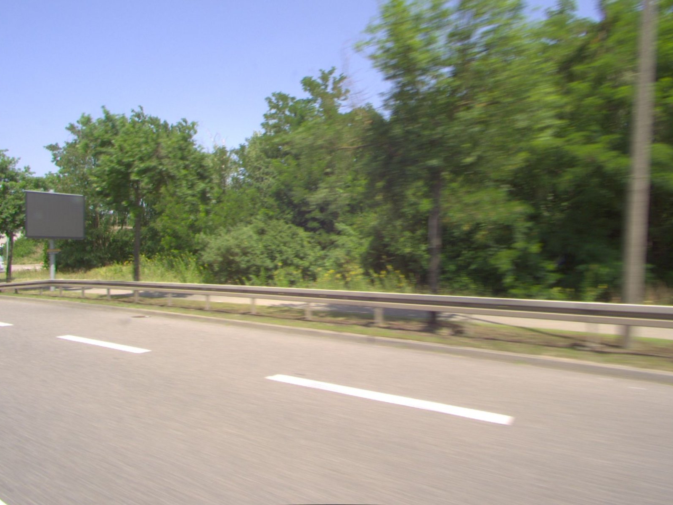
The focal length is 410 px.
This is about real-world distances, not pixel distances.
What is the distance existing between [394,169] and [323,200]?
70.7 inches

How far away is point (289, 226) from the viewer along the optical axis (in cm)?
2042

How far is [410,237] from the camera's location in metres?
14.2

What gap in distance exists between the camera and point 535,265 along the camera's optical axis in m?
12.2

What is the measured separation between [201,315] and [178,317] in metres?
0.84

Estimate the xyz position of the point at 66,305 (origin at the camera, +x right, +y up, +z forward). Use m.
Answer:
(-10.14, -1.91, 15.33)

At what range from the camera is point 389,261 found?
56.9 feet

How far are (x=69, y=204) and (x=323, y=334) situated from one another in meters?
18.0

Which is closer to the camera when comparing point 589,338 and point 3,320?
point 589,338

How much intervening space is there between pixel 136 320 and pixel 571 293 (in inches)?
457

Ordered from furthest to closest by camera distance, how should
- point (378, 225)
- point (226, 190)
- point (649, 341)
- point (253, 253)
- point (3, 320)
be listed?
point (226, 190) → point (253, 253) → point (378, 225) → point (3, 320) → point (649, 341)

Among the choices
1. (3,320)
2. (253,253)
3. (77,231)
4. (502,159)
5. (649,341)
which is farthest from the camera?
(77,231)

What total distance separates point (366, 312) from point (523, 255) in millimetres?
4739

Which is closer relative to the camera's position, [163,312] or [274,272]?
[163,312]

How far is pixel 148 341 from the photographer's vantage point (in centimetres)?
810

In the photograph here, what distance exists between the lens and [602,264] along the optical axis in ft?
36.2

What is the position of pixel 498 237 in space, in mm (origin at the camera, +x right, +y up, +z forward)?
(5036, 453, 12904)

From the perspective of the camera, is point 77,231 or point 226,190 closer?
point 77,231

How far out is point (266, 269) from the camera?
62.7 feet

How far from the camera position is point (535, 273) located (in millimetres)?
12329

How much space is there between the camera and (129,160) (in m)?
14.1

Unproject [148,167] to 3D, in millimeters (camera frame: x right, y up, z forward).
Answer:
(-6441, 2791, 14088)

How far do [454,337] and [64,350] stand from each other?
7.10 metres
